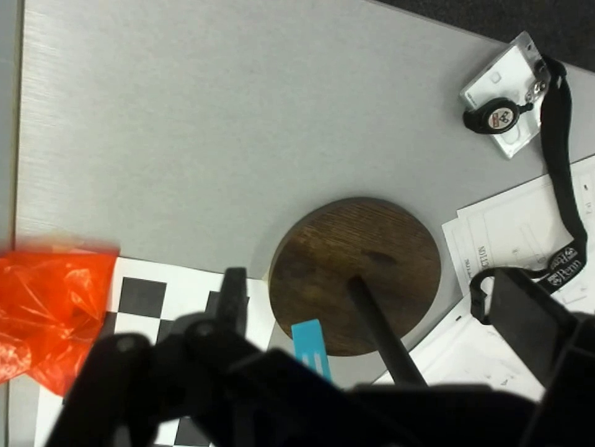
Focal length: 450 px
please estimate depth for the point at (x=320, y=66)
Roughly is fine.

37 cm

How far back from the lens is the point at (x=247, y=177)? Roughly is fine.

39 cm

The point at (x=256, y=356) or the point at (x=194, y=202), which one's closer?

the point at (x=256, y=356)

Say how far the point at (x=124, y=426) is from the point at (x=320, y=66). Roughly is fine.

33 cm

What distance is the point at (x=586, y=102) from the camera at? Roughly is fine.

41 cm

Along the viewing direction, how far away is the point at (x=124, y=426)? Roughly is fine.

8 cm

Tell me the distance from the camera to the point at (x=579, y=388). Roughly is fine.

9 cm

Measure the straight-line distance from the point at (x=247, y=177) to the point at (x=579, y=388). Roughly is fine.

33 cm

